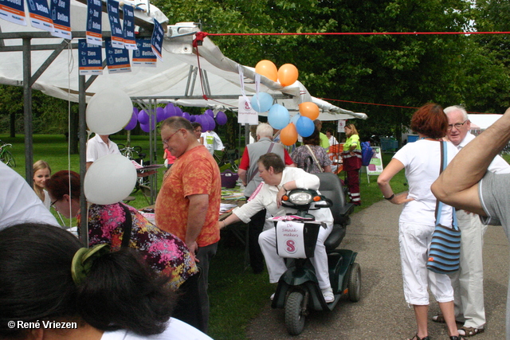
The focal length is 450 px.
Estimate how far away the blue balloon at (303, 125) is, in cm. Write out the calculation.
Opposite edges: (304, 116), (304, 137)
Physical size ≈ 31.3 cm
Size in the image = 137 - 116 = 21 px
Depth = focal length × physical size / size in the image = 450 × 31.3 / 21 = 670.7 cm
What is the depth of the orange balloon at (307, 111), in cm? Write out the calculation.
Opposite edges: (299, 111), (319, 111)
Physical size ≈ 31.4 cm
Size in the image = 319 - 299 = 20 px
Depth = focal length × physical size / size in the image = 450 × 31.4 / 20 = 706.5 cm
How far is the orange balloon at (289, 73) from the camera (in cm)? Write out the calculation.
Opposite edges: (287, 63), (287, 86)
Physical size ≈ 31.9 cm
Size in the image = 86 - 63 = 23 px
Depth = focal length × physical size / size in the image = 450 × 31.9 / 23 = 624.1 cm
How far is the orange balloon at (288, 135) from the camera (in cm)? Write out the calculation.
Opposite edges: (289, 123), (289, 146)
Physical size ≈ 34.6 cm
Size in the image = 146 - 123 = 23 px
Depth = focal length × physical size / size in the image = 450 × 34.6 / 23 = 677.0 cm
